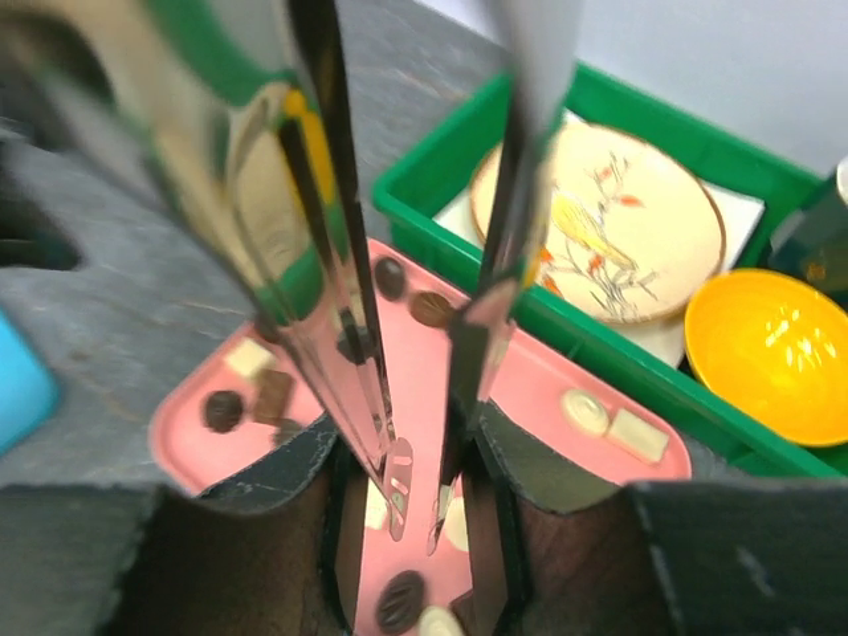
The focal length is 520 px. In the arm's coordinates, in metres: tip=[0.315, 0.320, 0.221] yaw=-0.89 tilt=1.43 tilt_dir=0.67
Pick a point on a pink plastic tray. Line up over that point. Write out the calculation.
Pink plastic tray: at (199, 456)
Spot straight below the gripper: (401, 524)
Gap right in the image ≈ -0.130 m
Gap up in the image ≈ 0.041 m
Image right, in the arm's axes = (cos(yaw), sin(yaw)) = (cos(-0.89), sin(-0.89)) = (0.629, -0.777)
Image up, in the arm's axes = (-sin(yaw), cos(yaw)) = (0.777, 0.629)
Move = gap right × image right + gap up × image up = -0.130 × (0.629, -0.777) + 0.041 × (0.777, 0.629) = (-0.050, 0.127) m
Target = tip + move = (0.315, 0.320) + (-0.050, 0.127) = (0.265, 0.447) m
Length of the move = √((-0.050)² + 0.127²) = 0.136 m
Lined up before the move (within 0.02 m)? 0.136 ≥ 0.02, so no
